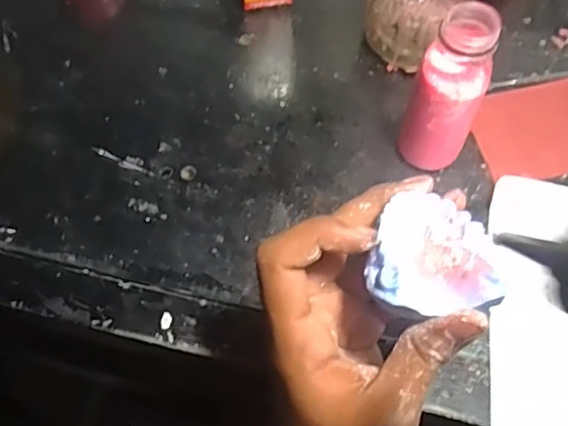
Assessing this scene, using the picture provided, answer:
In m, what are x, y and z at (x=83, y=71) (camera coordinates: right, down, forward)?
(-0.150, -0.105, 0.445)

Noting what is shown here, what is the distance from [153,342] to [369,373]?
5.31 inches

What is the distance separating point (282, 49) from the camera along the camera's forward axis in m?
0.46

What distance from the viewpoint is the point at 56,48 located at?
17.79 inches

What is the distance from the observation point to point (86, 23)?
0.47 metres

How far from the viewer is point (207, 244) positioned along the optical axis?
0.37m

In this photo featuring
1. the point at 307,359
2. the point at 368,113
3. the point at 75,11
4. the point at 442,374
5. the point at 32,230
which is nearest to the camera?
the point at 307,359

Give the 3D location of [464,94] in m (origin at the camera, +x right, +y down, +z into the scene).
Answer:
(0.102, -0.066, 0.343)

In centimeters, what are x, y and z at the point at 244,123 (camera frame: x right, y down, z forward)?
(-2.8, -6.2, 42.0)

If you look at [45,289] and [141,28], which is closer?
[45,289]

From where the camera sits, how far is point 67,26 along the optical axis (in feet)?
1.52

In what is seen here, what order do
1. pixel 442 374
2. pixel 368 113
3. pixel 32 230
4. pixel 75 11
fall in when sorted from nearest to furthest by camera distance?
pixel 442 374
pixel 32 230
pixel 368 113
pixel 75 11

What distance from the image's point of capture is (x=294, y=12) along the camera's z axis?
1.570 ft

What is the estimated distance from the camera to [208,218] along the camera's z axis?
14.96 inches

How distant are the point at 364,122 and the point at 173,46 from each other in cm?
15.5

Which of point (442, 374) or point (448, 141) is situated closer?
point (442, 374)

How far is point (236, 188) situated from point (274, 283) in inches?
5.80

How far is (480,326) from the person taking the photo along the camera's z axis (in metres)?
0.25

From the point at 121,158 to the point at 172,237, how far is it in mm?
72

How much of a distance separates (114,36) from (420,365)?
0.34 m

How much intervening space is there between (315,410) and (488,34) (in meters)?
0.21

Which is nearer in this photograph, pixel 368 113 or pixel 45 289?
pixel 45 289

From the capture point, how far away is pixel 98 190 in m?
0.39
